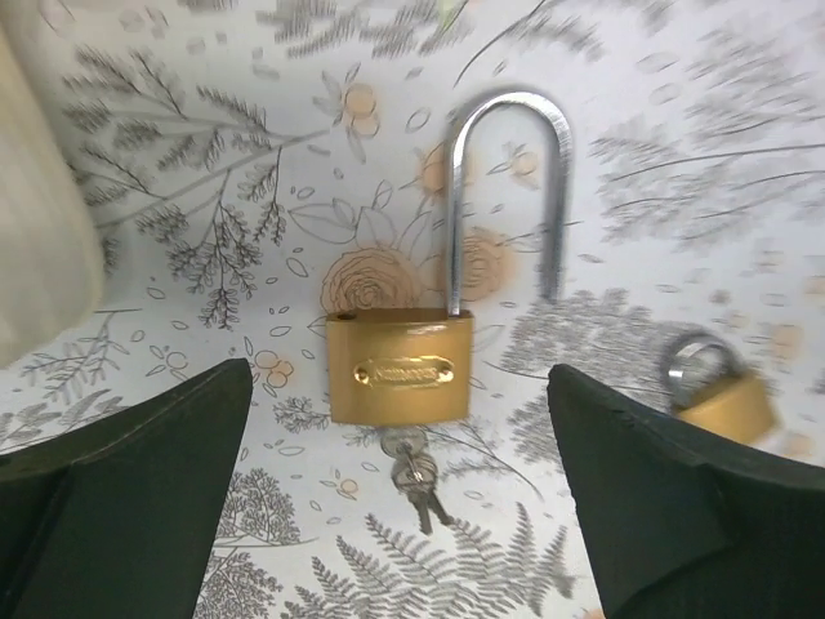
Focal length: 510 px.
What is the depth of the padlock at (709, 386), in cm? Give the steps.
Real size ≈ 5.7 cm
Endpoints: (670, 347), (760, 437)
Size in the image = √((760 - 670)² + (437 - 347)²) = 127 px
Depth = focal length × real size / size in the image = 510 × 5.7 / 127 = 22.9 cm
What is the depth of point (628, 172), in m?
0.19
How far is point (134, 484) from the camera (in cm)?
8.8
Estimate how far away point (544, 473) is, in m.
0.23
